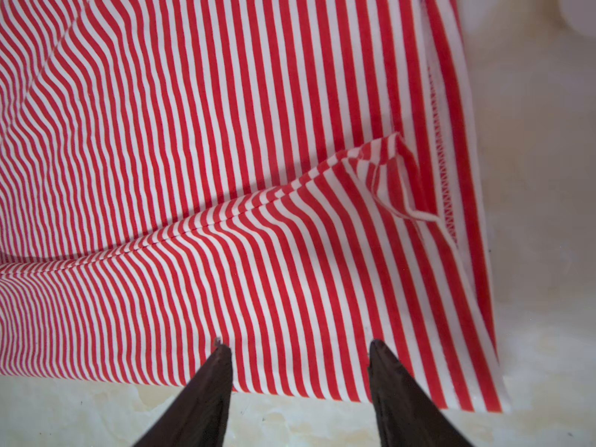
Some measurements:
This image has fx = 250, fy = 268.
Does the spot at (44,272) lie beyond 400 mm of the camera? nope
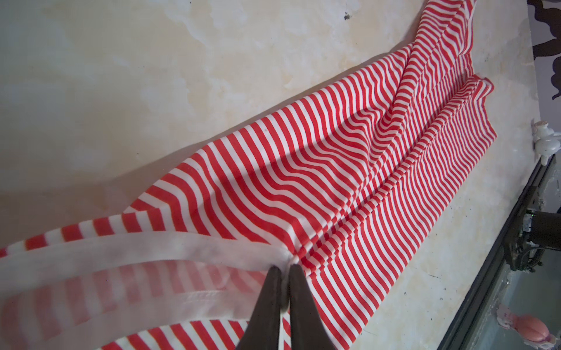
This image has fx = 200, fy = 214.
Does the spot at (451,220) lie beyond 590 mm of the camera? nope
